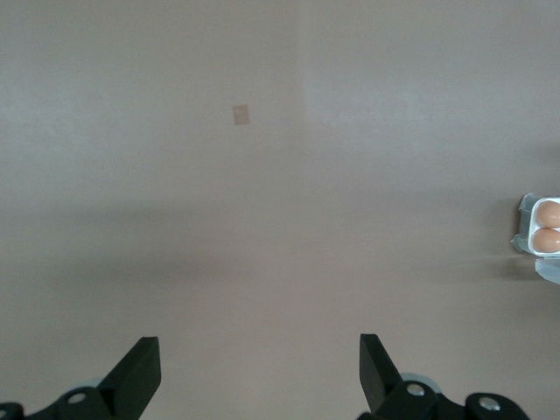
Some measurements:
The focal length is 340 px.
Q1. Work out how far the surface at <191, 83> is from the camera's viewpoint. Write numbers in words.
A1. five hundred twenty millimetres

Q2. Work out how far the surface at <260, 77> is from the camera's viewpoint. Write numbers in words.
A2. five hundred twenty-four millimetres

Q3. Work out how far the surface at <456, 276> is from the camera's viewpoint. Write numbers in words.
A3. five hundred ninety-nine millimetres

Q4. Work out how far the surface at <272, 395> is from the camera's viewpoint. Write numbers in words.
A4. six hundred twenty millimetres

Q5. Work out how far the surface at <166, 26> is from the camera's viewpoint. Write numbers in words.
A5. five hundred four millimetres

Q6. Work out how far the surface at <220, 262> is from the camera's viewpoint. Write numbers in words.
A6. five hundred seventy-one millimetres

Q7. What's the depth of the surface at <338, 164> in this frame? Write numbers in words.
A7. five hundred fifty-four millimetres

